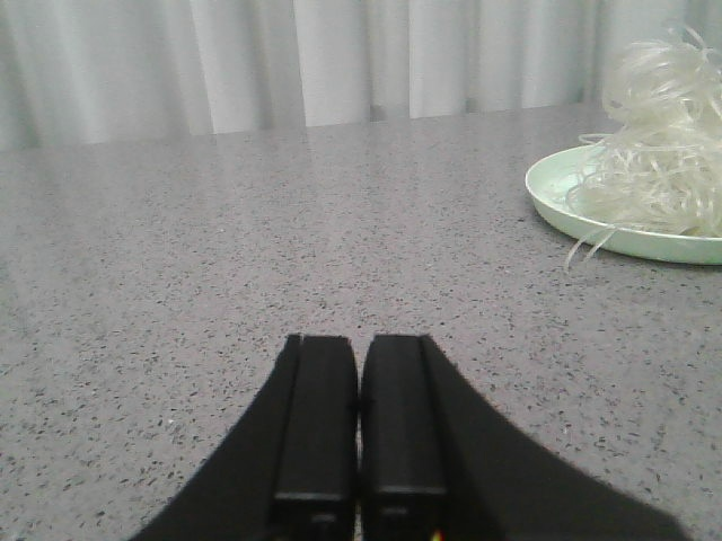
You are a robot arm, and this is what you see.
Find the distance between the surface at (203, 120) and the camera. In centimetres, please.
Approx. 75 cm

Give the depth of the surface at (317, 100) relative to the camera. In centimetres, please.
Approx. 68 cm

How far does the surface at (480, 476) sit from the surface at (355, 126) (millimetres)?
Approx. 623 mm

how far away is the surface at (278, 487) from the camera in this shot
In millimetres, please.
Approx. 73 mm

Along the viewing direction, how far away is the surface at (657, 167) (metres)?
Approx. 0.31 m

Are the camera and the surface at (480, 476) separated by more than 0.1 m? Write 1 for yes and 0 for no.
0

